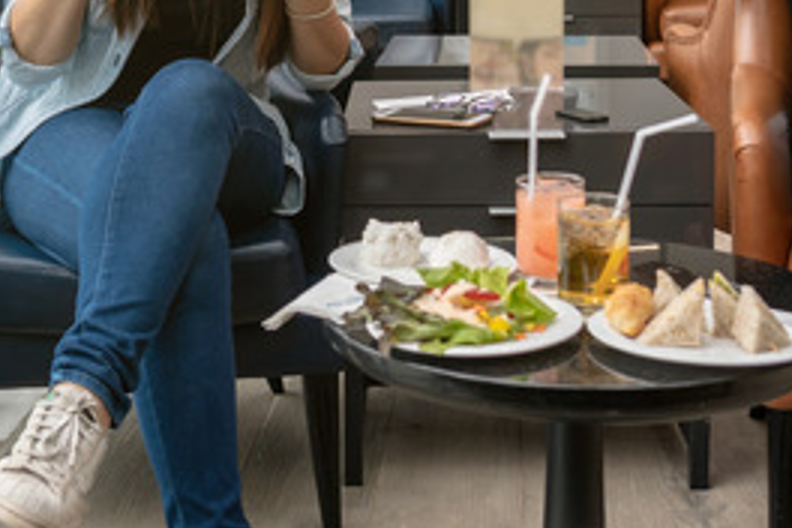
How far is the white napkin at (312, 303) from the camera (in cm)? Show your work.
Edge pixels: (266, 331), (360, 281)
Real span ≈ 11.0 cm
Span in the image = √((360 − 266)² + (331 − 281)²) = 106 px
Focal length ≈ 1610 px
Distance from the camera = focal length × real span ÷ span in the image = 1610 × 11.0 ÷ 106 = 167.1 cm
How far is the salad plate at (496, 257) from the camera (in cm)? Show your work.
Edge pixels: (328, 264), (510, 252)
Real span ≈ 19.9 cm
Span in the image = √((510 − 328)² + (264 − 252)²) = 182 px
Distance from the camera = focal length × real span ÷ span in the image = 1610 × 19.9 ÷ 182 = 176.0 cm
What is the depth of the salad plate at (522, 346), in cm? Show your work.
Edge pixels: (396, 348), (584, 318)
Real span ≈ 18.0 cm
Span in the image = √((584 − 396)² + (348 − 318)²) = 190 px
Distance from the camera = focal length × real span ÷ span in the image = 1610 × 18.0 ÷ 190 = 152.5 cm
